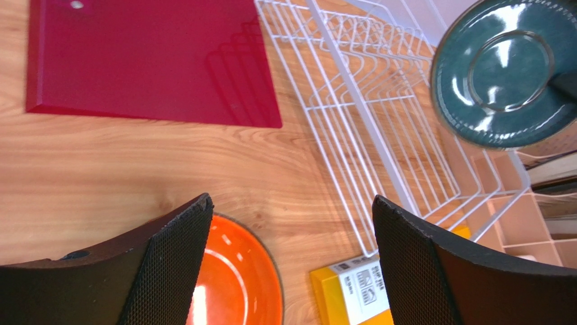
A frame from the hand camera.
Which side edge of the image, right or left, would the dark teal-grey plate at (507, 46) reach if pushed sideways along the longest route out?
left
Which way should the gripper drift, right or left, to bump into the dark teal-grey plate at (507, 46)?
right
